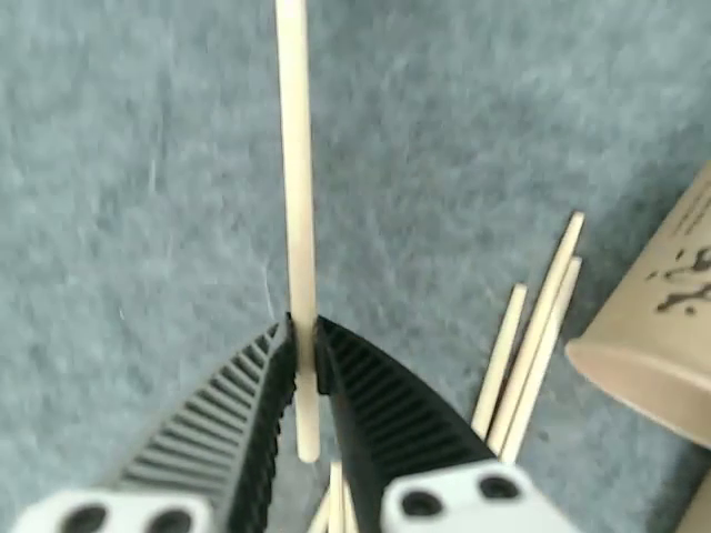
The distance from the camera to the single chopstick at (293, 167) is 4.5 inches.
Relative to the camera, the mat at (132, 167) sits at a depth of 6.5 inches.
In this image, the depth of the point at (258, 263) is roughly 6.7 inches.
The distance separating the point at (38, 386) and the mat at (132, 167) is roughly 3.3 inches.
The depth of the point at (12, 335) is 6.8 inches.
